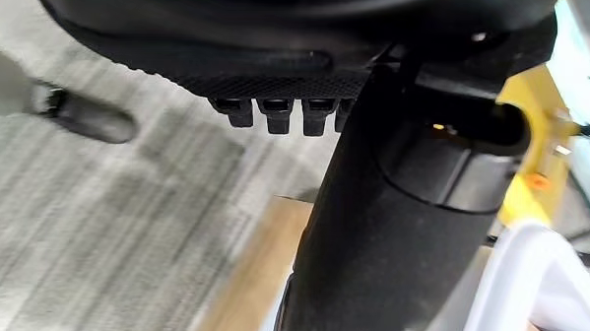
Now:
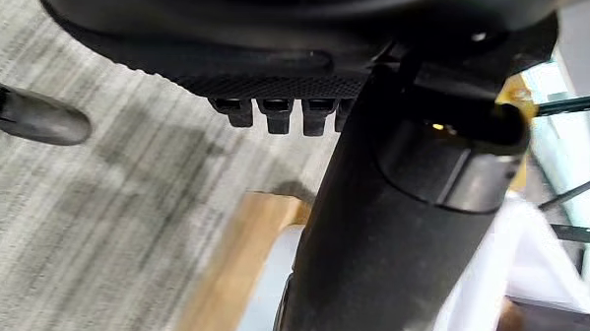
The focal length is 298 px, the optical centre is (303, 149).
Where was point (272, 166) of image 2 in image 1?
[299, 173]
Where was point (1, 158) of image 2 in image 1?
[59, 151]
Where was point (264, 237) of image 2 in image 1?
[289, 241]
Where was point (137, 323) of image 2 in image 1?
[168, 313]
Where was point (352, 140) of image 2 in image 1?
on the gripper
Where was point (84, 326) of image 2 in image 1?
[121, 310]
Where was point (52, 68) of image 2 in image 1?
[107, 73]
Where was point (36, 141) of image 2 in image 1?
[89, 138]
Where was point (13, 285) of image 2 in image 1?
[62, 266]
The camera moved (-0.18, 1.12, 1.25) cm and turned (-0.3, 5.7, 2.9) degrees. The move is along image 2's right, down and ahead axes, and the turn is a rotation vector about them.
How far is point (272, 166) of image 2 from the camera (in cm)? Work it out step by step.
Same point in image 1: (299, 173)
Lens distortion: small
Corrected for the turn = (299, 173) rotated by (0.3, -5.7, -2.9) degrees = (270, 172)
Disparity in y = 172 - 166 = 6 px, too small to triangulate
Estimated depth ≈ 63.4 cm
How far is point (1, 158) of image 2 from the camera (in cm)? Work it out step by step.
Same point in image 1: (59, 151)
Lens distortion: small
Corrected for the turn = (59, 151) rotated by (0.3, -5.7, -2.9) degrees = (5, 164)
Disparity in y = 164 - 158 = 6 px, too small to triangulate
Estimated depth ≈ 41.6 cm
